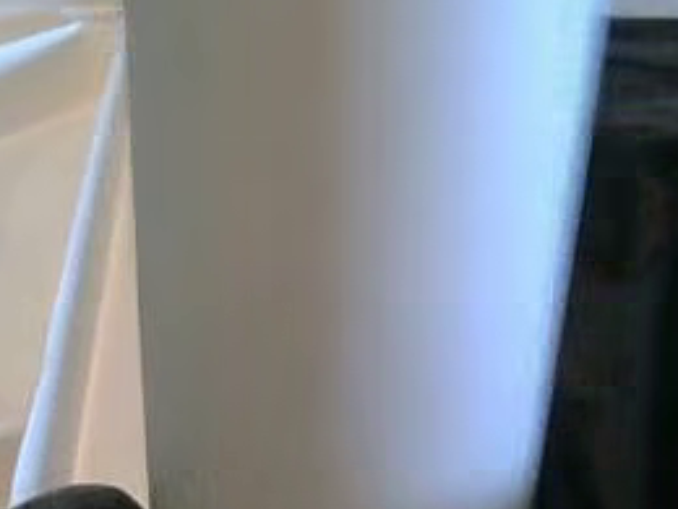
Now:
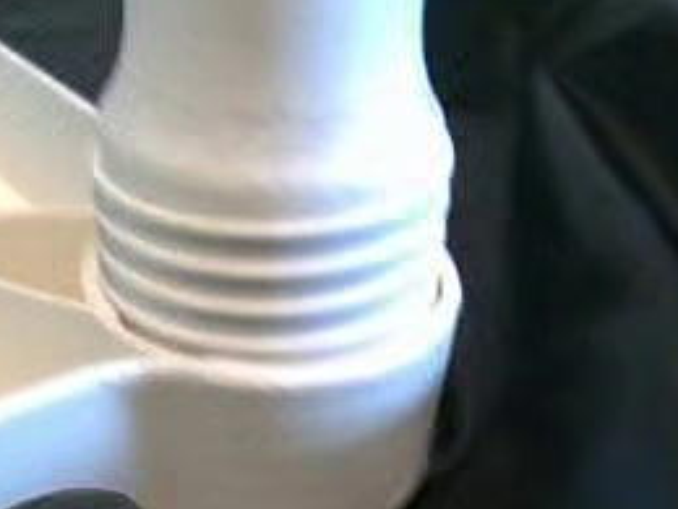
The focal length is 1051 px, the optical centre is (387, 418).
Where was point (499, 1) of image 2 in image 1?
[648, 171]
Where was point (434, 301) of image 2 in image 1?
moved
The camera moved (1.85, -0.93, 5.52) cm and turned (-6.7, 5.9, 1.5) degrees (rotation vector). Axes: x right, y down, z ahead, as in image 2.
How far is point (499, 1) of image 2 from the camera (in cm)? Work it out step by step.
Same point in image 1: (648, 171)
Lens distortion: small
Without the rotation = (648, 171) rotated by (6.7, -5.9, -1.5) degrees = (534, 38)
Shift in y = 38 - 1 = 37 px
Pixels from centre = 38 - 418 = -380 px
Depth = (focal length × move down - pixels from centre × move ahead) / shift = (1051 × (-0.93) - (-380) × 5.52) / 37 = (-977.43 - (-2097.6)) / 37 = 1120.17 / 37 = 30.3 cm
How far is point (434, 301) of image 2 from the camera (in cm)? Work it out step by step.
Same point in image 1: it moved, so can't triangulate
Depth by eye ≈ 15.2 cm
